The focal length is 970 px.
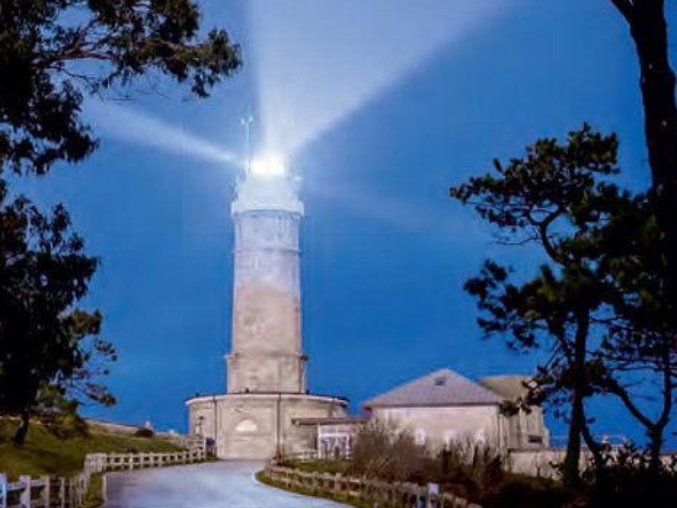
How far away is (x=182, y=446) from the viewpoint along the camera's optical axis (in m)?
67.1

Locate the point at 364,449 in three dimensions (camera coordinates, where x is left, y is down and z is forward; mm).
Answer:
(-837, 6302, 31442)

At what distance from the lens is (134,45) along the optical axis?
17137 millimetres

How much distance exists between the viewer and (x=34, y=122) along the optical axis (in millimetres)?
17207

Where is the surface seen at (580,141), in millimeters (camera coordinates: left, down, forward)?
(-5909, -2749, 24358)

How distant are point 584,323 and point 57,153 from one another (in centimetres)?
1209

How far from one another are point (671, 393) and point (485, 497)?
5.65 metres

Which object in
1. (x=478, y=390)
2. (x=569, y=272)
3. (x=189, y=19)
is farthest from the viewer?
(x=478, y=390)

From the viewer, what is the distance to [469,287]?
26.2m

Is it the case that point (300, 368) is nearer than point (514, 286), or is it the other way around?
point (514, 286)

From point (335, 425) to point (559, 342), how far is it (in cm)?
4339

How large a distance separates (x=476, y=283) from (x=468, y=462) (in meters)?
5.45

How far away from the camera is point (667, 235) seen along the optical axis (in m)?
9.00

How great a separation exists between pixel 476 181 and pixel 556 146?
7.00 feet

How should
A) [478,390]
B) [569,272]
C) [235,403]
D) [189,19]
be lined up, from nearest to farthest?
[189,19]
[569,272]
[478,390]
[235,403]

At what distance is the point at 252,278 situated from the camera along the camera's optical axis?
75.2m

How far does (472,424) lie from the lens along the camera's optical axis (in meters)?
57.6

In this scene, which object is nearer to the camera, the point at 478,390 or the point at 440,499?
the point at 440,499

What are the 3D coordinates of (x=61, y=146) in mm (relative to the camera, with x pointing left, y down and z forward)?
(5264, -2054, 18177)

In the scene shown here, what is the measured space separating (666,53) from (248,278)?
66.8 metres

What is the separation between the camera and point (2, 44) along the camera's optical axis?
14269mm

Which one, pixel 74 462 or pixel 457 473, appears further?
pixel 74 462

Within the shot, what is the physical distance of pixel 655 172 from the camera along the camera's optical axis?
927 centimetres
